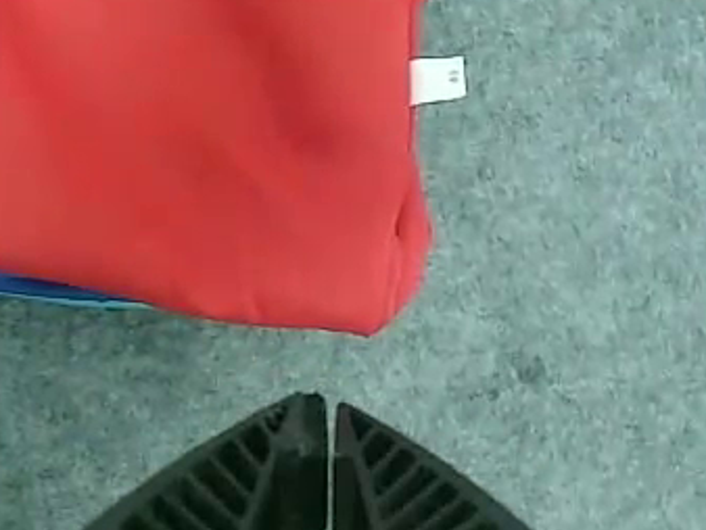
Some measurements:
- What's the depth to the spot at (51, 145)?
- 249 millimetres.
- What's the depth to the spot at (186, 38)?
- 259 millimetres.
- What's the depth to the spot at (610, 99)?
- 407 millimetres.
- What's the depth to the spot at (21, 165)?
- 246 millimetres.
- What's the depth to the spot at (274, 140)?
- 262 millimetres.
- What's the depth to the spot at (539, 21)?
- 395 millimetres.
